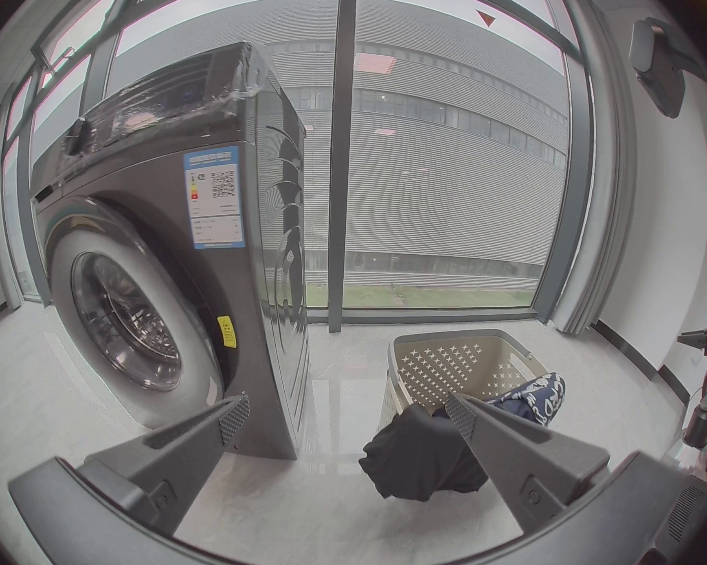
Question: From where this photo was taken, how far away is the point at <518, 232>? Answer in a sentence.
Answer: The range from the camera to the point at <518, 232> is 1.086 meters.

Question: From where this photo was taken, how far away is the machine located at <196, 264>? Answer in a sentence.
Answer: The range from the camera to the machine located at <196, 264> is 0.221 meters.

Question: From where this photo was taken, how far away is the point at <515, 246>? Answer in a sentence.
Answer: The range from the camera to the point at <515, 246> is 1.124 meters.

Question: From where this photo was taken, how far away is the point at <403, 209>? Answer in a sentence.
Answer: The range from the camera to the point at <403, 209> is 0.984 meters.

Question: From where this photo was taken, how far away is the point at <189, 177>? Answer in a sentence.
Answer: The range from the camera to the point at <189, 177> is 0.178 meters.

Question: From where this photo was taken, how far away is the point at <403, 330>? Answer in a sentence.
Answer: The range from the camera to the point at <403, 330> is 1.106 meters.

